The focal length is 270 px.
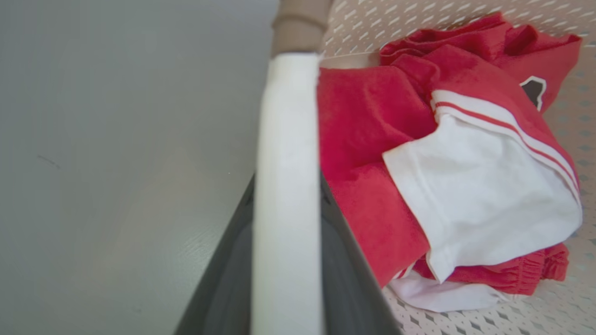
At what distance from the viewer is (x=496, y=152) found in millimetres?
163

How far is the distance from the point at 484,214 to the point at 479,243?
0.02m

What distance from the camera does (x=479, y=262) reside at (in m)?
0.19

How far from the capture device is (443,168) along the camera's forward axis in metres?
0.16

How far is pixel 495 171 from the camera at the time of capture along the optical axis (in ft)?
0.55

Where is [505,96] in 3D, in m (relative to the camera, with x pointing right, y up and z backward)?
(0.130, 0.045, -0.169)

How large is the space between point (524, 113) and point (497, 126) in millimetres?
40

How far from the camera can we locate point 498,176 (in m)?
0.17

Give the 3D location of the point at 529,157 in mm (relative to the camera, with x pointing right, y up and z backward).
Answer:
(142, 6, -167)

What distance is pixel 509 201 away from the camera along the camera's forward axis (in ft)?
0.55

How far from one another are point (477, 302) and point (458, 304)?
13 millimetres

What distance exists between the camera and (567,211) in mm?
169

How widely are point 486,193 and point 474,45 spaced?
98 mm

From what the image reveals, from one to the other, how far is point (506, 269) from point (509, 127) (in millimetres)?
103

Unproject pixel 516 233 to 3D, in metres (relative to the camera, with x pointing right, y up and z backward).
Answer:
(0.143, -0.043, -0.182)

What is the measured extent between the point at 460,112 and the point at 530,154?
5.8 cm

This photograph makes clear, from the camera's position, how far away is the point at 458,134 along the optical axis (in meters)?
0.16

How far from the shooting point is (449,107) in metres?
0.15
